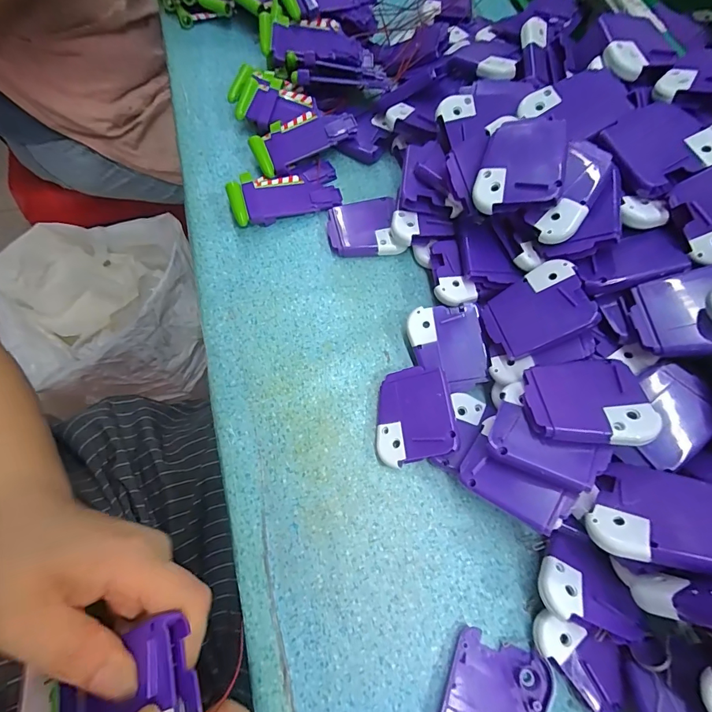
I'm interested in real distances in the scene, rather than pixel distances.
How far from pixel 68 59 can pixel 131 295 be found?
351 mm

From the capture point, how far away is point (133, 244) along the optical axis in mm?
752

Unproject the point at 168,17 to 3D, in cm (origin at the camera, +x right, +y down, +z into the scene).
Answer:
(-20.3, -36.7, 43.3)

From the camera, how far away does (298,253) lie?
326mm

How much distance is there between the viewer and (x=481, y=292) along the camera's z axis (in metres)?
0.286

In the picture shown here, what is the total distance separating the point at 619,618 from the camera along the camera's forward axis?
20.8cm

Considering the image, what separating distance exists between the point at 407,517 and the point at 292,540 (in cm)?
7.4

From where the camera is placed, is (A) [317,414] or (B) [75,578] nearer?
(B) [75,578]

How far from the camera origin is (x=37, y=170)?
0.654 m

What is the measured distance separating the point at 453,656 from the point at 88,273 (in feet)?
2.719

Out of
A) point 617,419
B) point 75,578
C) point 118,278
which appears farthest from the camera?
point 118,278

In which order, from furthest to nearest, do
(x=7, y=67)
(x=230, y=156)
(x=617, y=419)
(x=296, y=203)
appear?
(x=7, y=67) > (x=230, y=156) > (x=296, y=203) > (x=617, y=419)

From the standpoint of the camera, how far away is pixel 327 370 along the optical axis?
288 mm

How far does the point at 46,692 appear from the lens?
0.219 m

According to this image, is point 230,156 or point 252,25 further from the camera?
point 252,25

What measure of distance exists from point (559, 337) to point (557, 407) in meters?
0.044

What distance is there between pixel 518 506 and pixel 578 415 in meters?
0.061

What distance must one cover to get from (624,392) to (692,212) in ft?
0.369

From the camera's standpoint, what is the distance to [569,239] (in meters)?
0.251

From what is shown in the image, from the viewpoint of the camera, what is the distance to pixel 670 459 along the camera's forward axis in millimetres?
224

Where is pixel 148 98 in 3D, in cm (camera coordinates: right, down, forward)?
(-30.6, -38.0, 59.0)

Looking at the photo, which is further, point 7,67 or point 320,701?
point 7,67

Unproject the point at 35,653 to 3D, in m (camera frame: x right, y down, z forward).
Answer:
(-0.131, 0.122, 0.164)
